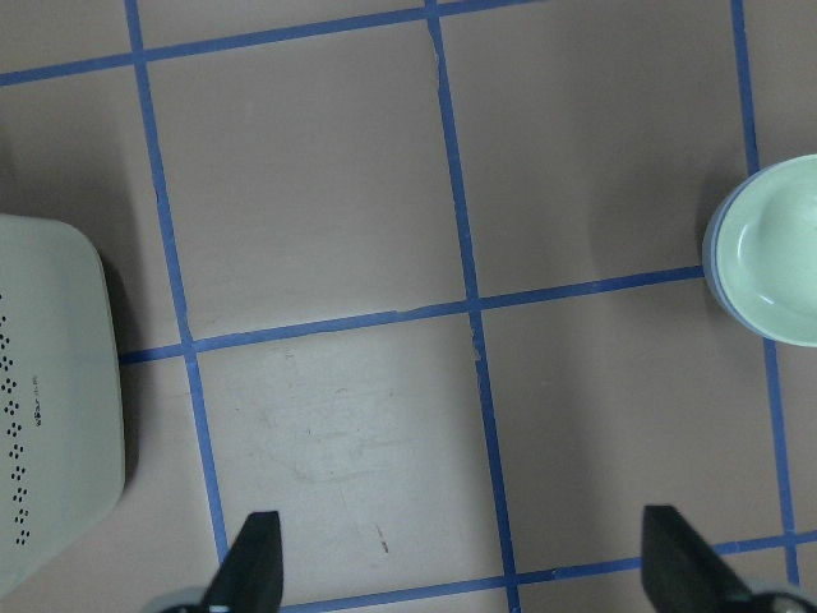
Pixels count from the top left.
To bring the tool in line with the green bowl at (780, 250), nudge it right.
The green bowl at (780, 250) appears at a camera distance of 19 inches.
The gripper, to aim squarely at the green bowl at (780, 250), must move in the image up.
